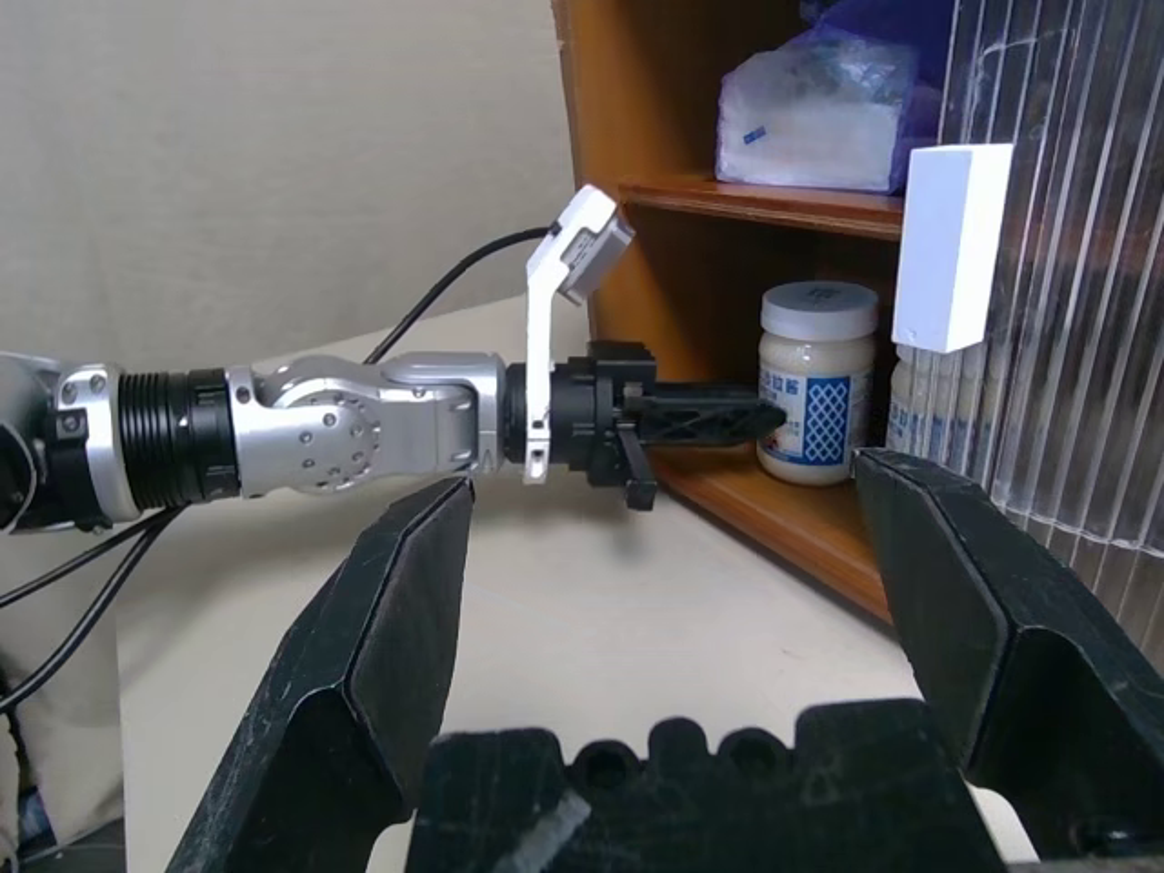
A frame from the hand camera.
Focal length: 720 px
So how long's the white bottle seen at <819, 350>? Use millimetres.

about 96 mm

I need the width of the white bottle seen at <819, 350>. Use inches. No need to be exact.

about 2 in

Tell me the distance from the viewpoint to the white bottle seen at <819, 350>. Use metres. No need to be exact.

about 0.31 m

